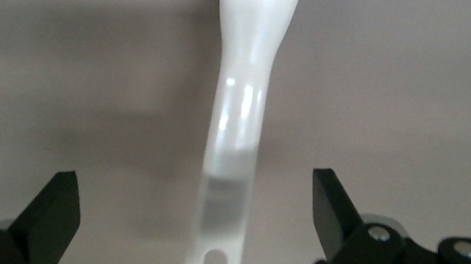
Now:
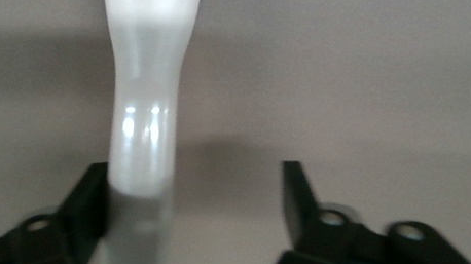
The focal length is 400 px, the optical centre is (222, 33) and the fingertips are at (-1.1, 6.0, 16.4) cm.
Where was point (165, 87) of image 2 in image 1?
[262, 72]
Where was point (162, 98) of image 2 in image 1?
[260, 81]
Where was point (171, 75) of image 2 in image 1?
[268, 61]
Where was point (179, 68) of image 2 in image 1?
[274, 55]
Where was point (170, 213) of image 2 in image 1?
[251, 180]
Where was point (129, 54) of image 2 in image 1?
[236, 40]
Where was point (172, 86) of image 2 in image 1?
[267, 71]
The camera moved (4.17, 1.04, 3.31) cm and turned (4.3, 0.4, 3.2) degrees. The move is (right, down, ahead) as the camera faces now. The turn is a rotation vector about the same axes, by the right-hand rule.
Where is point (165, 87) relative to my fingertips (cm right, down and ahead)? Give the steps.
Same point in image 1: (262, 72)
Lens distortion: small
Corrected for the turn = (262, 72) rotated by (-4.3, -0.4, -3.2) degrees = (263, 100)
Disparity in x = 263 - 165 = 98 px
Pixels from centre = 263 - 222 = 41 px
Depth = (focal length * move right - pixels from centre * move ahead) / disparity = (400 * 4.17 - 41 * 3.31) / 98 = (1668 - 135.71) / 98 = 1532.29 / 98 = 15.6 cm
Right of the camera = (x - centre x) * depth / focal length = (165 - 222) * 15.6 / 400 = -2.2 cm
Down from the camera = (y - centre y) * depth / focal length = (87 - 33) * 15.6 / 400 = 2.1 cm
Offset = (right, down, depth) - fingertips = (-2.2, 2.1, 15.6) - (-1.1, 6.0, 16.4) = (-1.1, -3.9, -0.8) cm
Would closing now pinch that exact spot? no
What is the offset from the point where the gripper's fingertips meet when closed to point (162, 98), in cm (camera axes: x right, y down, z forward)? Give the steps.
Same point in image 1: (260, 81)
Lens distortion: small
Corrected for the turn = (260, 81) rotated by (-4.3, -0.4, -3.2) degrees = (261, 110)
Disparity in x = 261 - 162 = 99 px
Pixels from centre = 261 - 222 = 39 px
Depth = (focal length * move right - pixels from centre * move ahead) / disparity = (400 * 4.17 - 39 * 3.31) / 99 = (1668 - 129.09) / 99 = 1538.91 / 99 = 15.5 cm
Right of the camera = (x - centre x) * depth / focal length = (162 - 222) * 15.5 / 400 = -2.3 cm
Down from the camera = (y - centre y) * depth / focal length = (98 - 33) * 15.5 / 400 = 2.5 cm
Offset = (right, down, depth) - fingertips = (-2.3, 2.5, 15.5) - (-1.1, 6.0, 16.4) = (-1.2, -3.5, -0.9) cm
Would closing now pinch that exact spot? no
